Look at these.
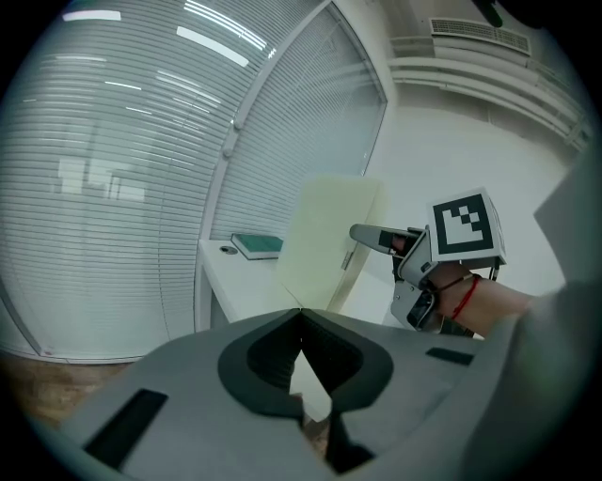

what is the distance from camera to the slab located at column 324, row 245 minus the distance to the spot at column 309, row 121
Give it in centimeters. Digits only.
-30.2
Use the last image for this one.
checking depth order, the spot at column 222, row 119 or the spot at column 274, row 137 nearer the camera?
spot at column 222, row 119
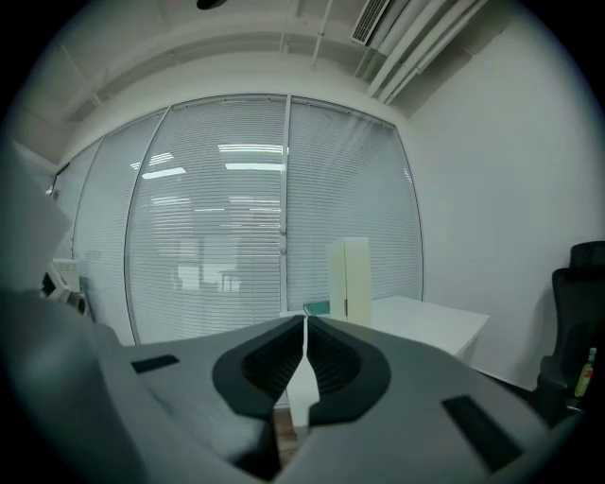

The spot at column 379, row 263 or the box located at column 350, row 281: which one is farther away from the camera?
spot at column 379, row 263
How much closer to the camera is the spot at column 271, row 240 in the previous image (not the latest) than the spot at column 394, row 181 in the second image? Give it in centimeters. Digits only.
32.5
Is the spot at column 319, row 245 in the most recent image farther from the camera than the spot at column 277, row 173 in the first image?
yes
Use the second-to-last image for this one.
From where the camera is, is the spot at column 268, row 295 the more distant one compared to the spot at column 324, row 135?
no
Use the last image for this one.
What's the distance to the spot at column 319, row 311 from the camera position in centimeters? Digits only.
63.0
